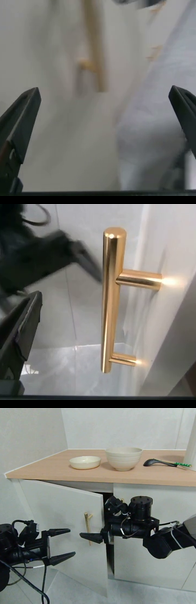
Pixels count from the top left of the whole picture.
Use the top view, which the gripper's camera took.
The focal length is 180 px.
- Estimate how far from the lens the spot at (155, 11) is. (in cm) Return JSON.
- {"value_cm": 78.7}
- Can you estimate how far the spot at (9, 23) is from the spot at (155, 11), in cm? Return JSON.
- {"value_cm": 73.1}
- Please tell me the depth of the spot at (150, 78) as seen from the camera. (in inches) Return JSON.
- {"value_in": 43.1}
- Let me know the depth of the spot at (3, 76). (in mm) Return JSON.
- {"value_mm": 235}
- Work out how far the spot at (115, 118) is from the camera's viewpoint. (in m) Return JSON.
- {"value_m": 0.710}
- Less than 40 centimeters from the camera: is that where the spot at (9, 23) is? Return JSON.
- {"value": true}
